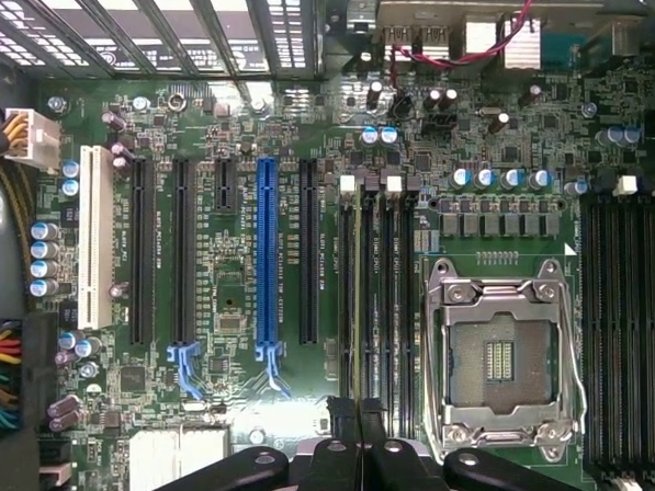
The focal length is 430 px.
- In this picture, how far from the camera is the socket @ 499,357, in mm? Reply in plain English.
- The distance from the camera to the socket @ 499,357 is 216mm.
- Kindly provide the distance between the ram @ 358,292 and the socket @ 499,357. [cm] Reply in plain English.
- Between the ram @ 358,292 and the socket @ 499,357, the distance is 8.0cm.
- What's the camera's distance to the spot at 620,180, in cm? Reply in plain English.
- In camera coordinates, the spot at 620,180 has a depth of 20.7cm.
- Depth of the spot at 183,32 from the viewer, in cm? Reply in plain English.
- The range from the camera to the spot at 183,32 is 18.0cm.
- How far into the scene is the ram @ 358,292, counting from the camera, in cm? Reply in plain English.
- Seen from the camera, the ram @ 358,292 lies at a depth of 21.5cm.
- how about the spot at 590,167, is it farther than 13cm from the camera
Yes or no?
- Yes
